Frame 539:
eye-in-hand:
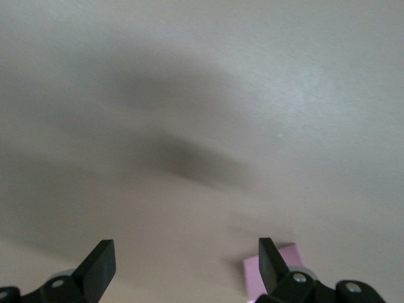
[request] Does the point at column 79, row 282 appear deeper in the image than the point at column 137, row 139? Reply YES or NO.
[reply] NO.
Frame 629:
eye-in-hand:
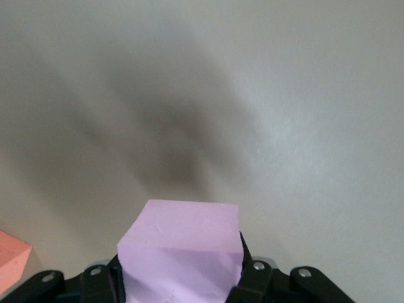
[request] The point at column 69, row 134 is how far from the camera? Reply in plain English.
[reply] By my estimate, the point at column 69, row 134 is 0.301 m from the camera.
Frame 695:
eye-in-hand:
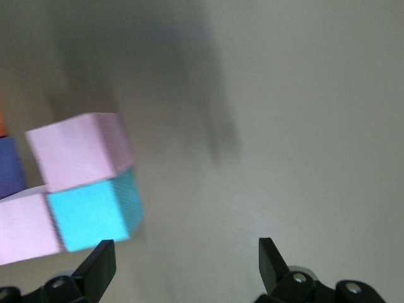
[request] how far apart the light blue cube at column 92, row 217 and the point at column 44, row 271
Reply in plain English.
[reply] The 3D distance between the light blue cube at column 92, row 217 and the point at column 44, row 271 comes to 0.157 m.
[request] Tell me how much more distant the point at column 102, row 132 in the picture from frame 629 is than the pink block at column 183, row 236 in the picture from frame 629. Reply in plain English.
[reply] The point at column 102, row 132 in the picture from frame 629 is farther from the camera than the pink block at column 183, row 236 in the picture from frame 629 by 0.168 m.
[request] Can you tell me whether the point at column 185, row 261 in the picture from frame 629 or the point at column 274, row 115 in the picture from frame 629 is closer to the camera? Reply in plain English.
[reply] Between the point at column 185, row 261 in the picture from frame 629 and the point at column 274, row 115 in the picture from frame 629, the lens is nearest to the point at column 185, row 261 in the picture from frame 629.
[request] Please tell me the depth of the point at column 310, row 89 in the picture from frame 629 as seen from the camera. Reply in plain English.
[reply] From the lens, the point at column 310, row 89 in the picture from frame 629 is about 0.257 m away.
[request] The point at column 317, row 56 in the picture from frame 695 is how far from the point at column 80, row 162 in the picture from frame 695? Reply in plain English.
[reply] The actual distance between the point at column 80, row 162 in the picture from frame 695 and the point at column 317, row 56 in the picture from frame 695 is close to 0.255 m.
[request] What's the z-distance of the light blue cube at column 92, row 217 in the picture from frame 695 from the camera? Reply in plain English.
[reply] The photo places the light blue cube at column 92, row 217 in the picture from frame 695 at a depth of 0.214 m.
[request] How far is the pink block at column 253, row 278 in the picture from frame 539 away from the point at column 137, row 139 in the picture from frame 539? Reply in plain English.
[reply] The pink block at column 253, row 278 in the picture from frame 539 and the point at column 137, row 139 in the picture from frame 539 sit about 0.190 m from each other.
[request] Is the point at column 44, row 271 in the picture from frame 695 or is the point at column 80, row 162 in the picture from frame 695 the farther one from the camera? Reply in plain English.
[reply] From the camera's viewpoint, the farther of the point at column 44, row 271 in the picture from frame 695 and the point at column 80, row 162 in the picture from frame 695 is the point at column 44, row 271 in the picture from frame 695.
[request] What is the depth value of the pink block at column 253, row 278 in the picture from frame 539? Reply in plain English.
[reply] The camera is separated from the pink block at column 253, row 278 in the picture from frame 539 by 0.257 m.
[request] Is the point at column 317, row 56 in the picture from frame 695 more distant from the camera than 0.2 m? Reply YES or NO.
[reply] YES.
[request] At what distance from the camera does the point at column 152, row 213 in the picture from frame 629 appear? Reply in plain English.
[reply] The camera is separated from the point at column 152, row 213 in the picture from frame 629 by 0.152 m.
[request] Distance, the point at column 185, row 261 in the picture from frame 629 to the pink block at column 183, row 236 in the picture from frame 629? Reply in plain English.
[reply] The distance separating the point at column 185, row 261 in the picture from frame 629 and the pink block at column 183, row 236 in the picture from frame 629 is roughly 0.014 m.
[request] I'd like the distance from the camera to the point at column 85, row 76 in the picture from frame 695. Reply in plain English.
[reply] Seen from the camera, the point at column 85, row 76 in the picture from frame 695 lies at a depth of 0.265 m.
